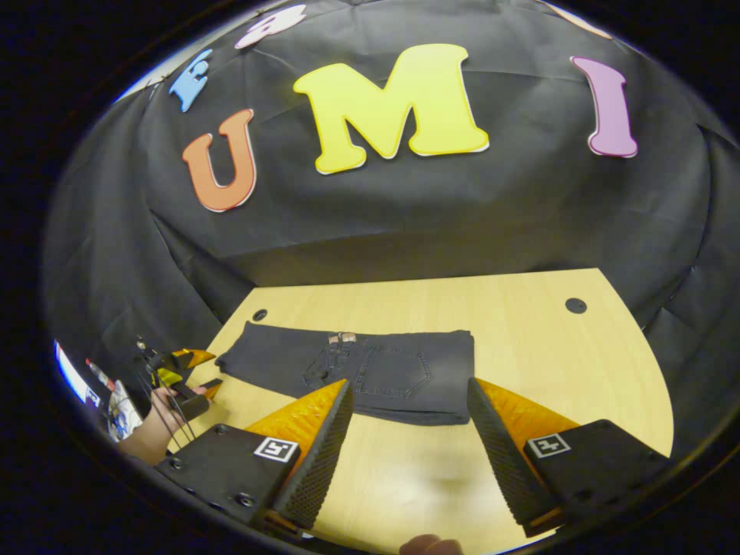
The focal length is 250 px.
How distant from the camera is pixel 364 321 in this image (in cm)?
59.3

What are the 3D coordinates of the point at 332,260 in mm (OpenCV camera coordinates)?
(-103, -51, 673)

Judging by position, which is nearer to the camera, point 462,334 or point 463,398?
point 463,398

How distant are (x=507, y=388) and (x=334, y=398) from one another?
1.182 feet

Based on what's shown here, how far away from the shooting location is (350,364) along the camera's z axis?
1.506 feet

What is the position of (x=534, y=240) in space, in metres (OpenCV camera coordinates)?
(0.384, -0.103, 0.491)

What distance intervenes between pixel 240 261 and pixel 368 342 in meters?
0.535

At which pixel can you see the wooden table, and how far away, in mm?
[529,362], 364 mm

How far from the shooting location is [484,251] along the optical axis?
21.56 inches

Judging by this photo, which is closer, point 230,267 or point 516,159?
point 516,159

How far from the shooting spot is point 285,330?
0.632 m

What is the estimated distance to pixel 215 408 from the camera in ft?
1.457

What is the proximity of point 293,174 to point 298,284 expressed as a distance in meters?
0.401

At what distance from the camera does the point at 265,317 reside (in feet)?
2.381

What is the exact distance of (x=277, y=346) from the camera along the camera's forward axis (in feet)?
1.913

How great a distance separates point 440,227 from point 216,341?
2.543 feet

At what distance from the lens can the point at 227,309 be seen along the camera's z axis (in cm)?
93.5

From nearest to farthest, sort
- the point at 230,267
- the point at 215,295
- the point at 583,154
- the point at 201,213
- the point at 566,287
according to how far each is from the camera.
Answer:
the point at 583,154
the point at 566,287
the point at 201,213
the point at 230,267
the point at 215,295
